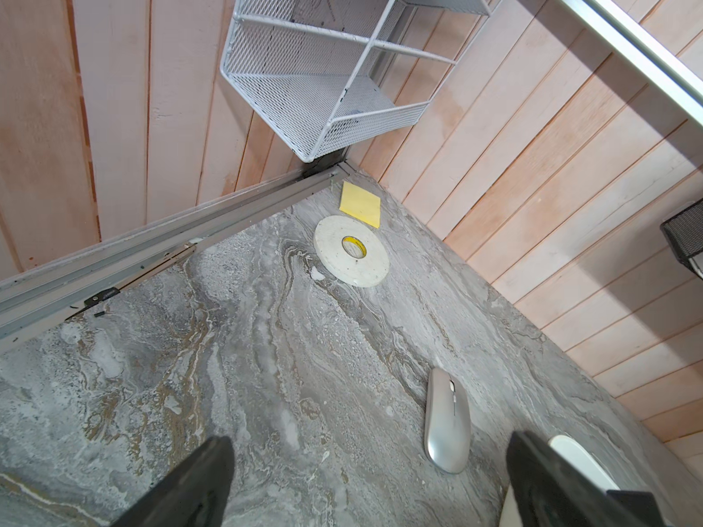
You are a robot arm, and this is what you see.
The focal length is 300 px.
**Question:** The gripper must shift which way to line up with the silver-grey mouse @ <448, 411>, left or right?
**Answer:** right

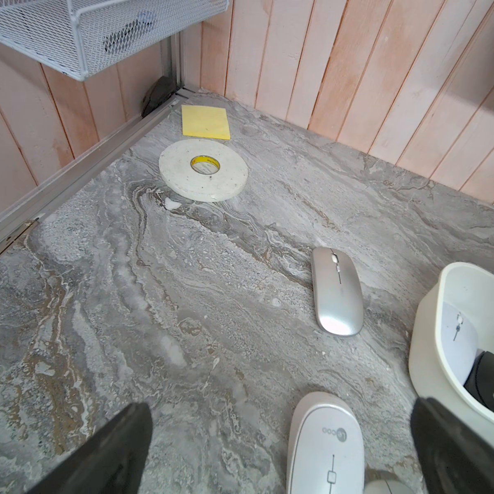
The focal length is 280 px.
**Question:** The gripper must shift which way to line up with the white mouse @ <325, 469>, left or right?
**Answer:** right

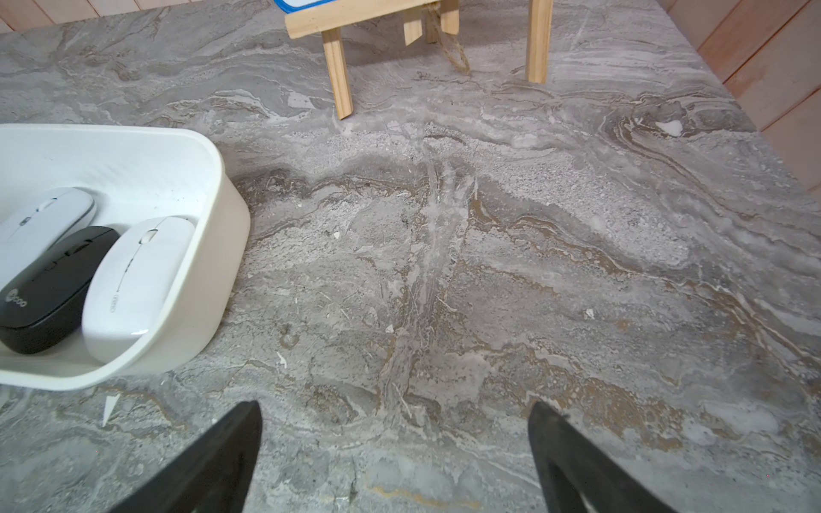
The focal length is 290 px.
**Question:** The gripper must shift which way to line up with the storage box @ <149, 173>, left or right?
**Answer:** left

